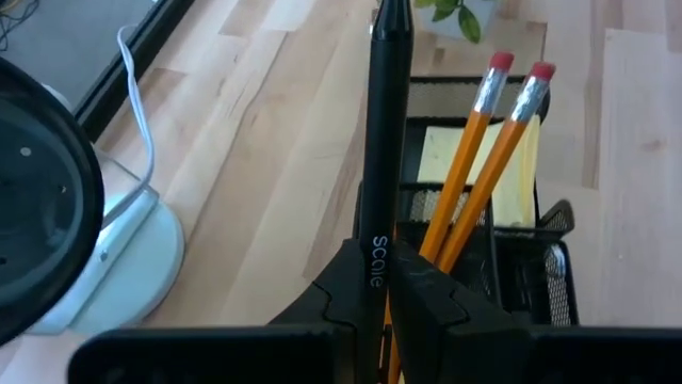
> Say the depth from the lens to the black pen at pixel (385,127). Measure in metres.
0.080 m or so.
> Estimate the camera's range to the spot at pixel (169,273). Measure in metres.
Roughly 0.237 m from the viewpoint.
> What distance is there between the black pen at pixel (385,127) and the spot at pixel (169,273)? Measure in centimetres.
Estimated: 21.5 cm.
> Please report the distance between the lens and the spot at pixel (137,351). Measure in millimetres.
It's 34 mm away.
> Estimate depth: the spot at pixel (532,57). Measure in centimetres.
28.4 cm or so.
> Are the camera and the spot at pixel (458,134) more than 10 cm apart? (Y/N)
Y
